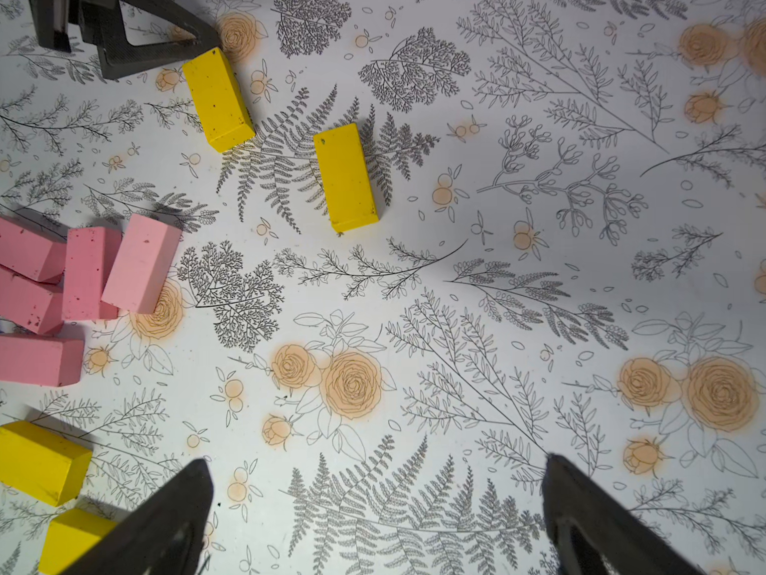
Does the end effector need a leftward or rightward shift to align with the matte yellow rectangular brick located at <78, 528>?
left
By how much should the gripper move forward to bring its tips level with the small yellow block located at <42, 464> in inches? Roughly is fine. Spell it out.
three inches
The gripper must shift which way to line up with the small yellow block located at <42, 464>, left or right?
left
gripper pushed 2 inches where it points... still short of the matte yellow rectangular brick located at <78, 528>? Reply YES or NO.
YES
